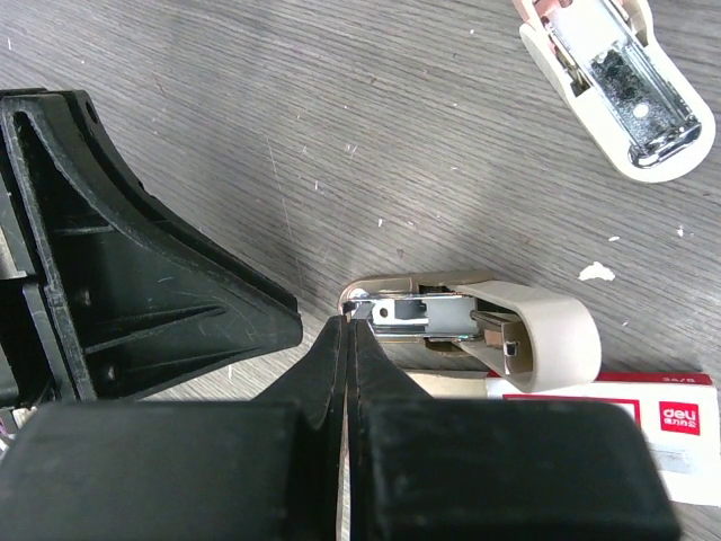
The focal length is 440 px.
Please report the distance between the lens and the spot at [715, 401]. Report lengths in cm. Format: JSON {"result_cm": 12.9}
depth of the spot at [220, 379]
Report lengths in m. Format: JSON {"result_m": 0.237}
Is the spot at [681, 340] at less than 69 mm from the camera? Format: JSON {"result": false}
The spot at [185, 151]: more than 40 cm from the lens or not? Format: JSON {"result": false}
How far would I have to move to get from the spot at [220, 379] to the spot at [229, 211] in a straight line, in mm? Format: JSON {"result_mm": 90}
